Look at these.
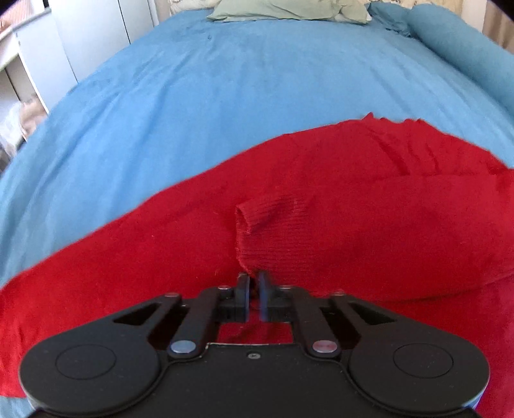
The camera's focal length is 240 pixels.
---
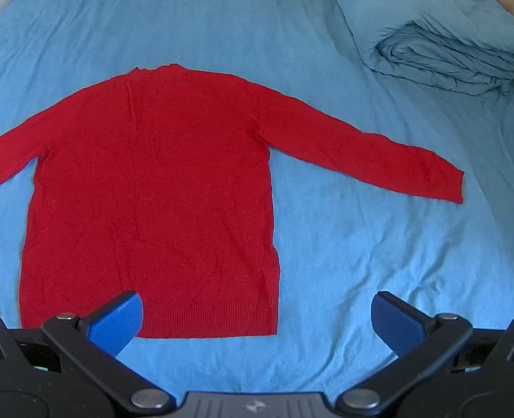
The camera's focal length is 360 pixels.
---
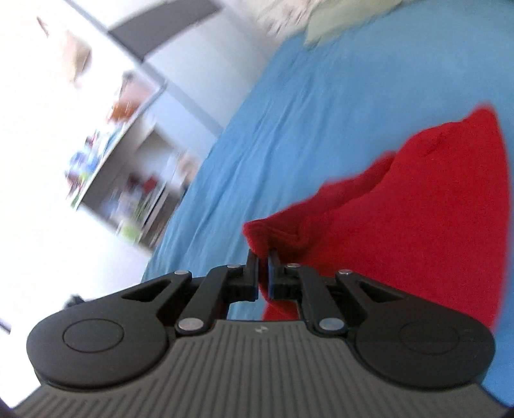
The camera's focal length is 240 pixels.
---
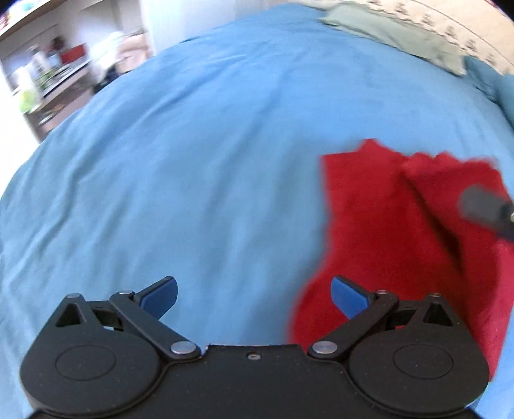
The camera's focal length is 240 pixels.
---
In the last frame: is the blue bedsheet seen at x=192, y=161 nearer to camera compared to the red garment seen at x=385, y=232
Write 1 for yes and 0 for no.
0
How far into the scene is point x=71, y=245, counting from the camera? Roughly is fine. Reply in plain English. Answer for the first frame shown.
The camera sees point x=71, y=245 at a depth of 160 mm.
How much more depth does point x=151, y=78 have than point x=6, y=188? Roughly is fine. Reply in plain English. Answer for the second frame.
Relative to point x=6, y=188, point x=151, y=78 is further back by 150 mm.
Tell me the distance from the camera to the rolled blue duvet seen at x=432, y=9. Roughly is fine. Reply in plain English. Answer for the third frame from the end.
From where the picture was taken, the rolled blue duvet seen at x=432, y=9 is about 694 mm away.
